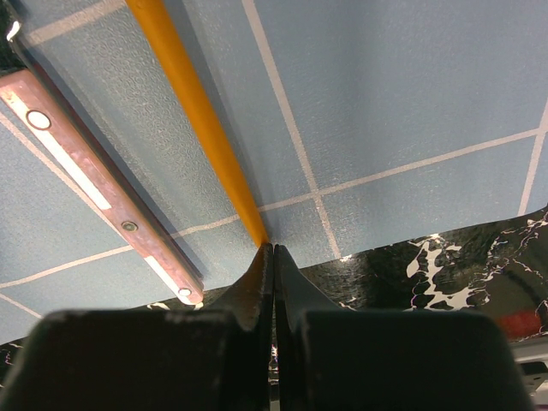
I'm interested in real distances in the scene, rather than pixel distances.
The distance of the spot at (145, 170) from the spot at (151, 270) is about six centimetres.
The spot at (310, 345) sits three centimetres from the camera.
The estimated depth of the spot at (151, 270) from the camera is sixteen centimetres.
The spot at (145, 170) sits twelve centimetres from the camera.
The direct distance between the spot at (521, 319) and the spot at (342, 117) works out to twenty-two centimetres.
Depth-wise, of the spot at (521, 319) and the spot at (342, 117), the nearer is the spot at (342, 117).
